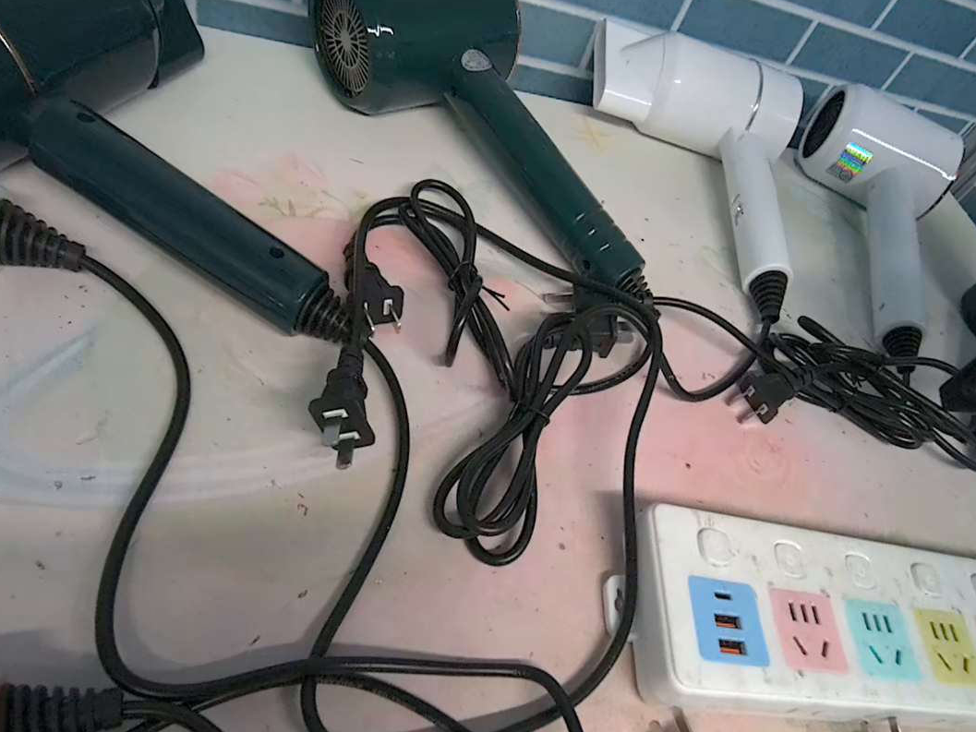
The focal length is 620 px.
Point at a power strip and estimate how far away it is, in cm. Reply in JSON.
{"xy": [902, 706], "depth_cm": 26.5}
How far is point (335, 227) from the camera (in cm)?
32.3
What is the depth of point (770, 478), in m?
0.346
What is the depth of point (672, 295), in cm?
39.3
